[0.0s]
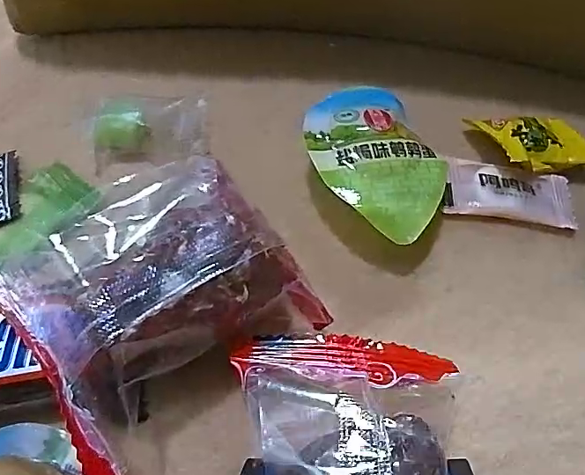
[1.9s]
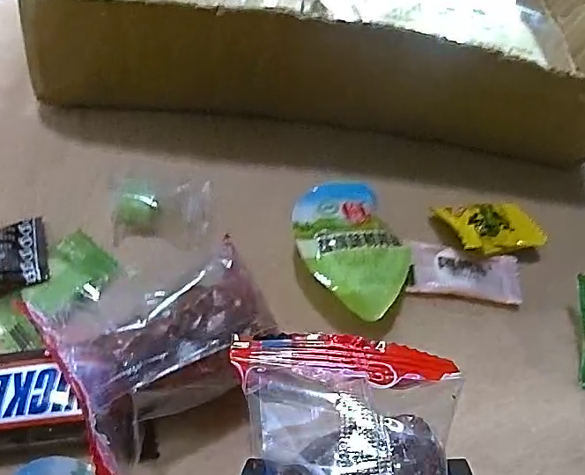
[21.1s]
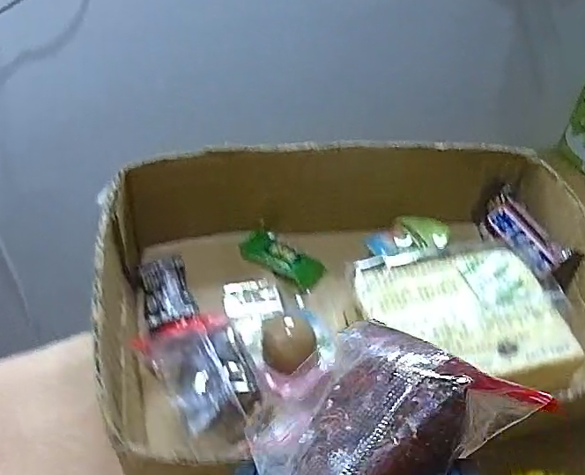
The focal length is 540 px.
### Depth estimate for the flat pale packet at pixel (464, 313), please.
24.3 centimeters

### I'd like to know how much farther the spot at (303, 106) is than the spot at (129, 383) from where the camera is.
46.8 centimeters

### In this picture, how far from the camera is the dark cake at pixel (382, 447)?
9.7 centimeters

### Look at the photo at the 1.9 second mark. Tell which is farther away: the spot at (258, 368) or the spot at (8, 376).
The spot at (8, 376)

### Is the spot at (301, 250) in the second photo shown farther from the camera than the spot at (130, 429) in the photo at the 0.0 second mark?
Yes

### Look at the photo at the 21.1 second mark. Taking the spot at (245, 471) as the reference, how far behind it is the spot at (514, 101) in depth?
71.1 centimeters

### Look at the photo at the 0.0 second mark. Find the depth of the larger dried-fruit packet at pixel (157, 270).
10.7 centimeters

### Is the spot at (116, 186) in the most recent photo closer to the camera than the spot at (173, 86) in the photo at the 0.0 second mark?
No

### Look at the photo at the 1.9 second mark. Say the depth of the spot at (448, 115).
20.9 centimeters

